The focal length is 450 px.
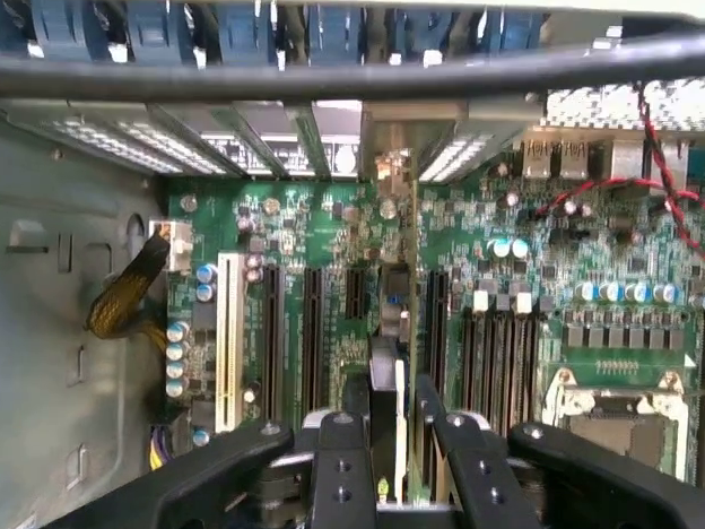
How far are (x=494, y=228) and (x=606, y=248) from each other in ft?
0.19

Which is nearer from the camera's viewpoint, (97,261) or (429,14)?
(429,14)

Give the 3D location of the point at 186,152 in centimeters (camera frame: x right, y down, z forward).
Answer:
(-6.3, -4.2, 16.8)

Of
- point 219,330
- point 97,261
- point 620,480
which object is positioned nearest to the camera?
point 620,480

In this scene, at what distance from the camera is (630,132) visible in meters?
0.19

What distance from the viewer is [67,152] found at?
6.17 inches

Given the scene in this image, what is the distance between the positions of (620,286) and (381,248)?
0.401ft

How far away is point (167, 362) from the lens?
0.22 meters

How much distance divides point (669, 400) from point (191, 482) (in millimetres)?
240

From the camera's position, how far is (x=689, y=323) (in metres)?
0.23

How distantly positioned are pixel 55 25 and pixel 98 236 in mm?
99

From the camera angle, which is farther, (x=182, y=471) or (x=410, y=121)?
(x=410, y=121)

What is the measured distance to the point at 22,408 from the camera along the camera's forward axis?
5.47 inches

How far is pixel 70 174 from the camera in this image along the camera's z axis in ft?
0.52

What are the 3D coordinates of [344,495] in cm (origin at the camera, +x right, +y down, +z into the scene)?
(-0.2, 4.1, 7.8)

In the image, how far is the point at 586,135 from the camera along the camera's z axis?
195 mm

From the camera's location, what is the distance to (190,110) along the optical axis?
12.3 centimetres

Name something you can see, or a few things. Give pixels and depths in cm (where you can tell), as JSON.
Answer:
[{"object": "gpu", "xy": [392, 322]}, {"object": "motherboard", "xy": [301, 232], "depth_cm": 22.6}, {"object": "CPU socket", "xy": [616, 390], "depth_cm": 22.2}]
